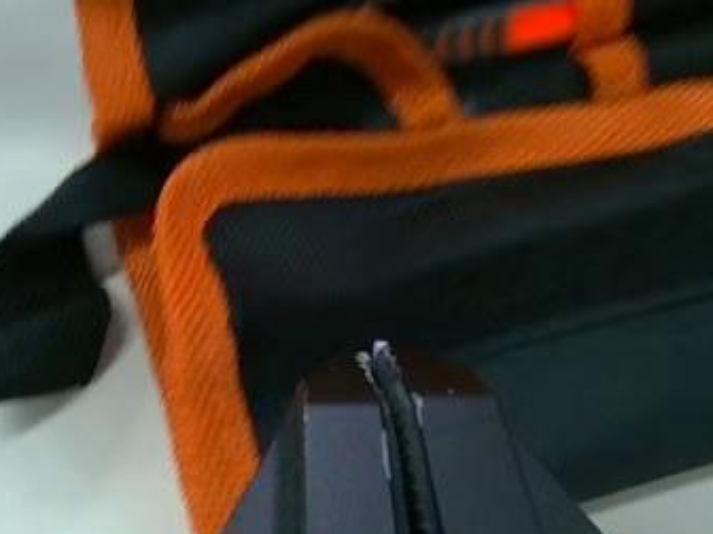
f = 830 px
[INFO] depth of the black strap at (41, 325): 129 mm.
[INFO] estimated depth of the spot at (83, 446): 131 mm.
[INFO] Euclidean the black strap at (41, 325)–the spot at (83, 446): 20 mm.
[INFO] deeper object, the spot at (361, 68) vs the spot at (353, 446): The spot at (361, 68).
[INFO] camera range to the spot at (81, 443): 131 mm.
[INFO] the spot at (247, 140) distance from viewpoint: 132 mm.
